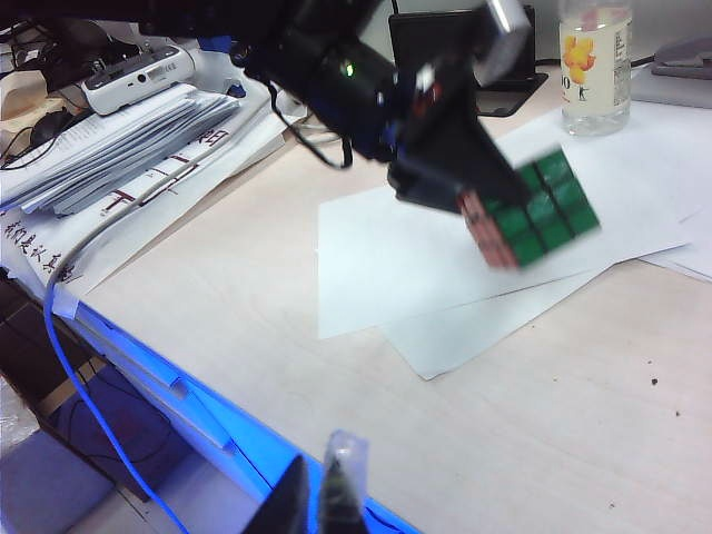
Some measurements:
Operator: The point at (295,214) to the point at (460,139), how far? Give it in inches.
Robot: 12.4 in
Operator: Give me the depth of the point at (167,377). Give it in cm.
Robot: 68.3 cm
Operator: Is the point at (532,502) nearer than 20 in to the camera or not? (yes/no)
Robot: yes
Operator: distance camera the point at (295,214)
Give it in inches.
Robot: 22.7 in
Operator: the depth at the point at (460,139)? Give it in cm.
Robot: 29.4 cm
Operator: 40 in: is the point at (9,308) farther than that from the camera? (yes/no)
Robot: yes
